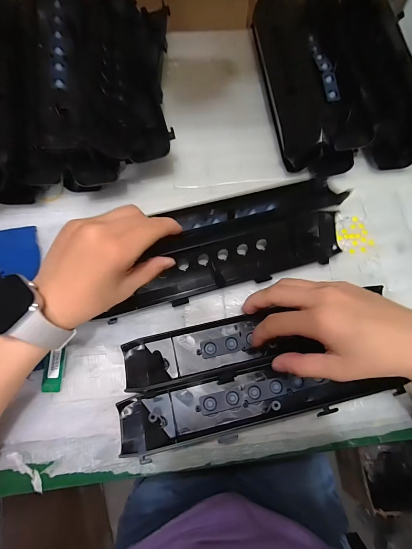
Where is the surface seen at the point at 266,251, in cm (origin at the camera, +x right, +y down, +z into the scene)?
(6.6, -2.4, 32.4)

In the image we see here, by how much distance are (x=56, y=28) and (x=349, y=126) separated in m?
0.352

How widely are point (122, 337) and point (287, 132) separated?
0.324 meters

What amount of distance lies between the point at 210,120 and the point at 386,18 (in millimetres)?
259

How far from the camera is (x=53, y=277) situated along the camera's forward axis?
0.237m

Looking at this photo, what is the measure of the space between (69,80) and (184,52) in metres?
0.187

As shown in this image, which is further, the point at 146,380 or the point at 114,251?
the point at 146,380

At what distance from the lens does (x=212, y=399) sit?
0.275 metres

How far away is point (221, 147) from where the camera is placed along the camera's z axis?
40.4 cm

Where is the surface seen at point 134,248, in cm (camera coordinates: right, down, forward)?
(-5.6, -2.0, 24.1)

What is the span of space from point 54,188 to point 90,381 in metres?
0.229

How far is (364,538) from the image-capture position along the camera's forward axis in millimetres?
836

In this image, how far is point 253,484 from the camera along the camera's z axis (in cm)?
40.4

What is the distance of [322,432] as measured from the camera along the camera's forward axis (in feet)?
0.890

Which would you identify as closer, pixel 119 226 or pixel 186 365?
pixel 119 226

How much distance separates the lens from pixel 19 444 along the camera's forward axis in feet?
0.877

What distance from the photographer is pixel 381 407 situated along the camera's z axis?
277mm

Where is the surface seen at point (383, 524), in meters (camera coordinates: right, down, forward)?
(0.510, 0.716, 0.777)

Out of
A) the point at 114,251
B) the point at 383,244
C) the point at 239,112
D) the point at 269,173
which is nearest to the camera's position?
the point at 114,251

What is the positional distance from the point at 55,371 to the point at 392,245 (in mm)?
389

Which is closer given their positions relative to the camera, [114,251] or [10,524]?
[114,251]

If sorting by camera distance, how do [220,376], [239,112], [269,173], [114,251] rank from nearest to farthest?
[114,251]
[220,376]
[269,173]
[239,112]

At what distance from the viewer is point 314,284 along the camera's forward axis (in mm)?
248
